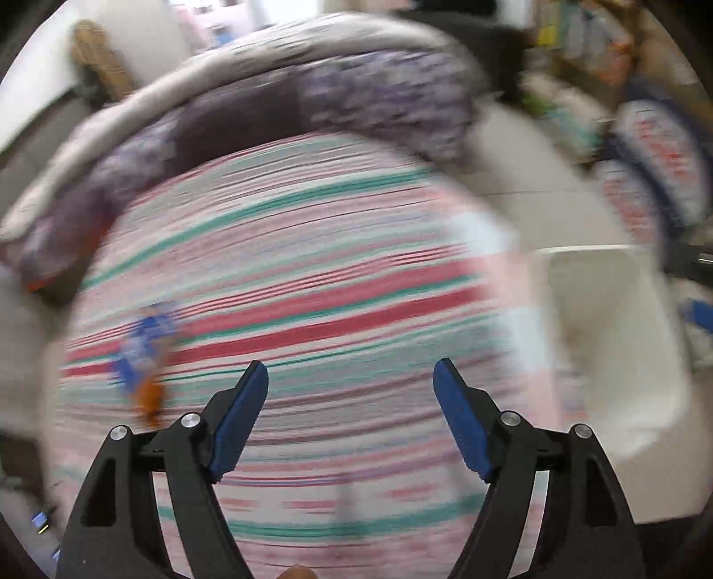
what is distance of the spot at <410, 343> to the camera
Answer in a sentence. The spot at <410, 343> sits about 20.2 cm away.
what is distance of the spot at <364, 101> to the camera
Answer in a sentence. The spot at <364, 101> sits about 35.2 cm away.
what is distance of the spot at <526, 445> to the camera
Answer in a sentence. The spot at <526, 445> sits about 5.9 cm away.
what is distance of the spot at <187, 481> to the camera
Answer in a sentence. The spot at <187, 481> sits about 4.8 cm away.
